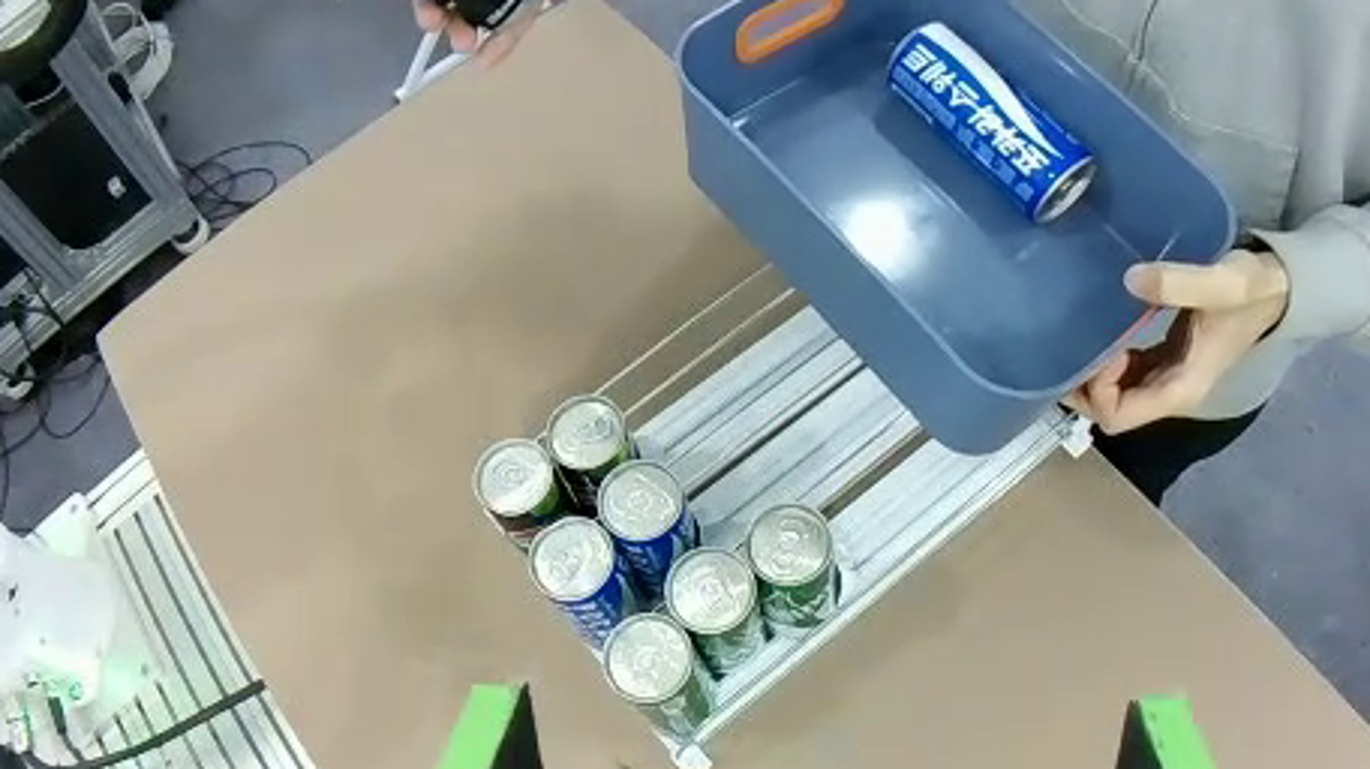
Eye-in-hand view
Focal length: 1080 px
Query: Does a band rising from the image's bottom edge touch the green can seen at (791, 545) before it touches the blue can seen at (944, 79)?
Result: yes
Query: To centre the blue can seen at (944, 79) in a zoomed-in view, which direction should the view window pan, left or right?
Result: right
